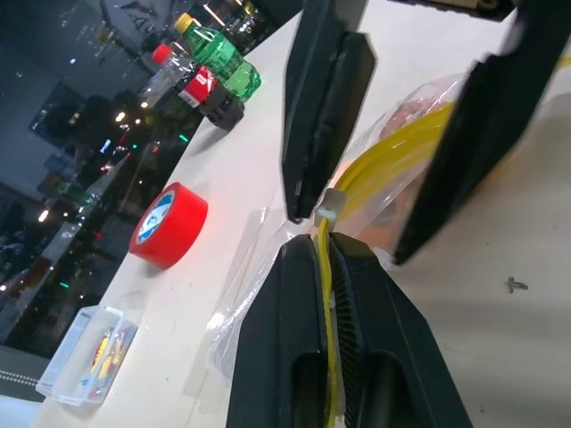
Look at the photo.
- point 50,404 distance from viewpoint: 483 mm
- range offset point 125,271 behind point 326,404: 508 mm
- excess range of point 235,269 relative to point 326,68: 241 mm
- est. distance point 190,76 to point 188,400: 438 mm
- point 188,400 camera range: 271 mm
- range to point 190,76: 519 mm
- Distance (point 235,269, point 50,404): 377 mm
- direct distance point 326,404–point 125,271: 577 mm
